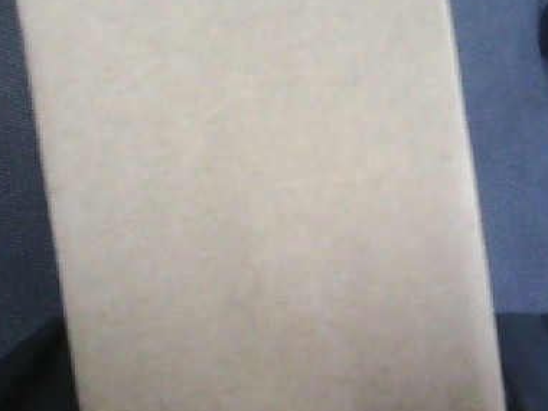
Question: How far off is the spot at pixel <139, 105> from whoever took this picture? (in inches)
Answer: Looks like 3.1 inches.

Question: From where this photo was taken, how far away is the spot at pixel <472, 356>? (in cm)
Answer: It's roughly 7.7 centimeters from the lens.

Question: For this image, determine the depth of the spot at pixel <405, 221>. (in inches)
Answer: I'd say 3.1 inches.

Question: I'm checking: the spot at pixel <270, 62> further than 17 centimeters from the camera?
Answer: nope

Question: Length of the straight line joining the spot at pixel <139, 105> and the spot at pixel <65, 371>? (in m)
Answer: I'd say 0.037 meters.

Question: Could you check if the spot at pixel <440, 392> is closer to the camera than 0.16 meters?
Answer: yep

